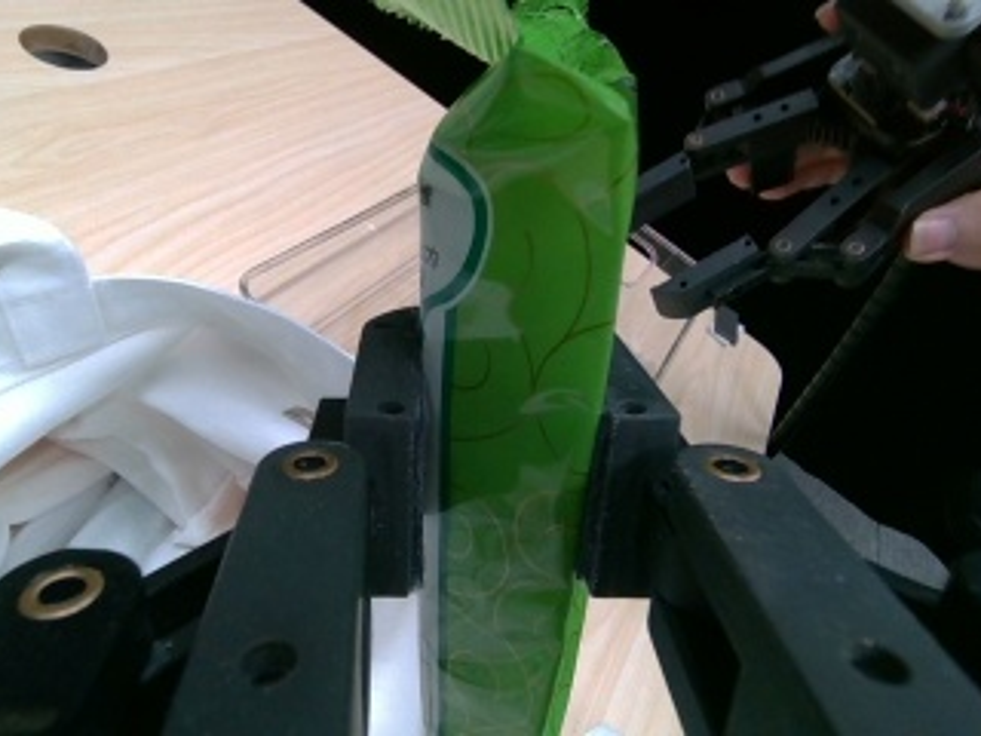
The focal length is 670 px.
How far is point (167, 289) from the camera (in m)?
0.19
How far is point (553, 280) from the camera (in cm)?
7.6
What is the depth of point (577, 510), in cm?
8.8
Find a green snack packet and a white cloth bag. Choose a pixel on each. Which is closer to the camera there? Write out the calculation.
Green snack packet: pixel (531, 161), depth ≈ 7.0 cm
White cloth bag: pixel (38, 406), depth ≈ 20.1 cm
Comparison: 7.0 < 20.1
Closer: green snack packet
